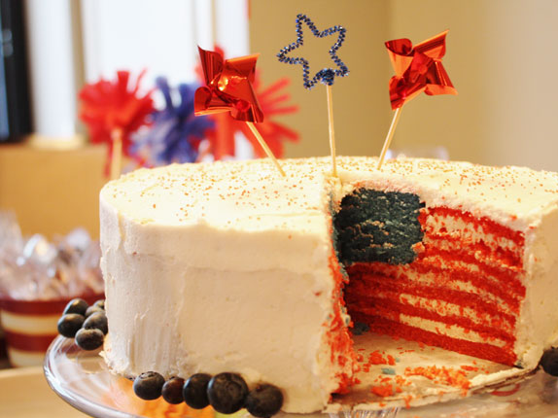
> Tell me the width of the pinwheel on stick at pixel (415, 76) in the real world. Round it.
Somewhere near 0.04 meters.
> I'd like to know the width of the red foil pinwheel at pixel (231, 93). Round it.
Around 0.04 meters, I'd say.
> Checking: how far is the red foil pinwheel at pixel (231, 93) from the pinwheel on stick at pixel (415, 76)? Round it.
About 0.10 meters.
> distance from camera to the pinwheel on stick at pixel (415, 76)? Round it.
0.57 meters from the camera.
